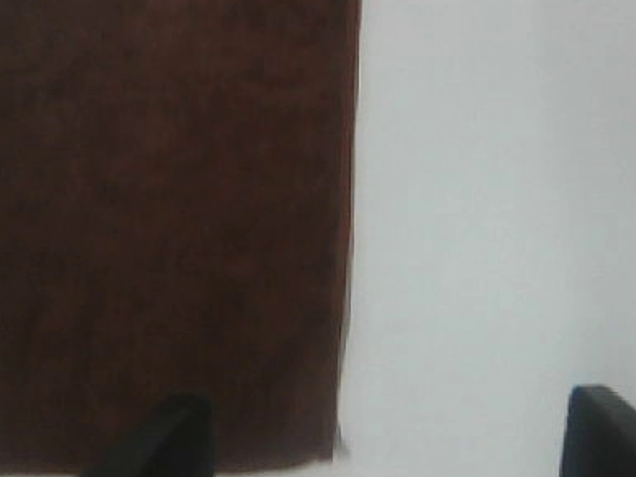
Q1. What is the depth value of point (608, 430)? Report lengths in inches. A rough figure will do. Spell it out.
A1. Four inches

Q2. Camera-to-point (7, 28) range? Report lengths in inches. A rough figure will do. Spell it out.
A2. Seventeen inches

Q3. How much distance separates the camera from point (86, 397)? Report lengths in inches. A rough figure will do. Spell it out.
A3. Fourteen inches

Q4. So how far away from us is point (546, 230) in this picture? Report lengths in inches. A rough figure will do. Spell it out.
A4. Thirteen inches

